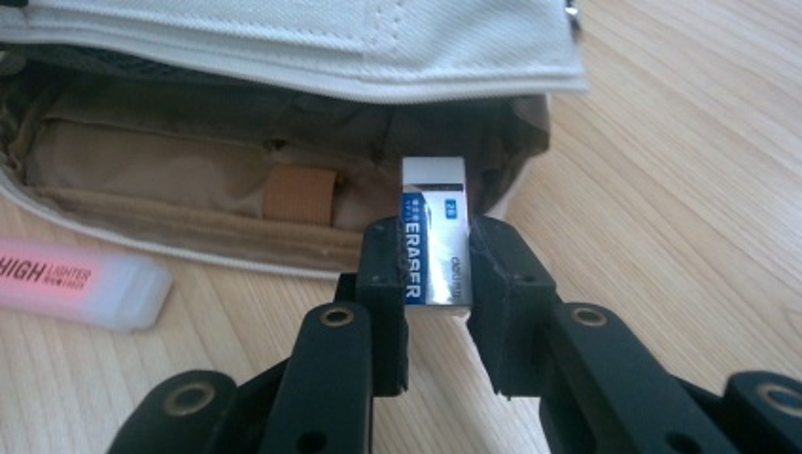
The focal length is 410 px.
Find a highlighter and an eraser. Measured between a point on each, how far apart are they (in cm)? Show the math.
Highlighter: pixel (80, 280), depth ≈ 13.5 cm
Eraser: pixel (434, 243), depth ≈ 9.2 cm
Offset across the image ≈ 11.5 cm
Depth offset = 13.5 - 9.2 = 4.3 cm
Distance = √(offset across the image² + depth offset²) = √(11.5² + 4.3²) = 12.3 cm
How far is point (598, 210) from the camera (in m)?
0.154
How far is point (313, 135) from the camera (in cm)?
16.3
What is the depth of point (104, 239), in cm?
15.6
